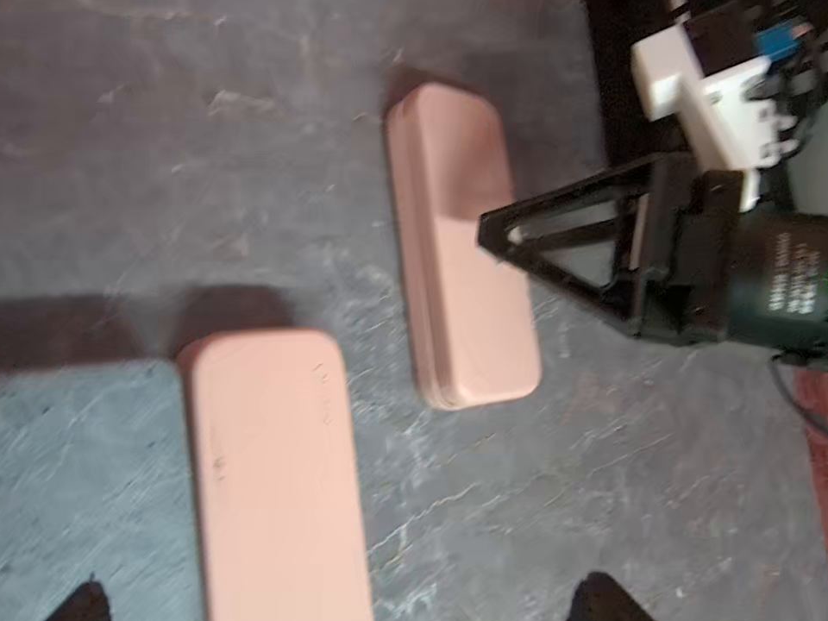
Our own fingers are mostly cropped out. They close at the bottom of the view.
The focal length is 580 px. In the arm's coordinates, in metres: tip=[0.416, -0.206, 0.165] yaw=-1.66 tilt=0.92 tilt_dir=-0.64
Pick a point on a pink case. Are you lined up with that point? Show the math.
Pink case: pixel (446, 142)
Spot straight below the gripper: (139, 532)
Gap right in the image ≈ 0.155 m
Gap up in the image ≈ 0.179 m
Image right, in the arm's axes = (cos(yaw), sin(yaw)) = (cos(-1.66), sin(-1.66)) = (-0.089, -0.996)
Image up, in the arm's axes = (-sin(yaw), cos(yaw)) = (0.996, -0.089)
Move = gap right × image right + gap up × image up = 0.155 × (-0.089, -0.996) + 0.179 × (0.996, -0.089) = (0.164, -0.170) m
Target = tip + move = (0.416, -0.206) + (0.164, -0.170) = (0.580, -0.376) m
Distance to move = √(0.164² + (-0.170)²) = 0.236 m
Lined up (within 0.02 m)? 0.236 ≥ 0.02, so no
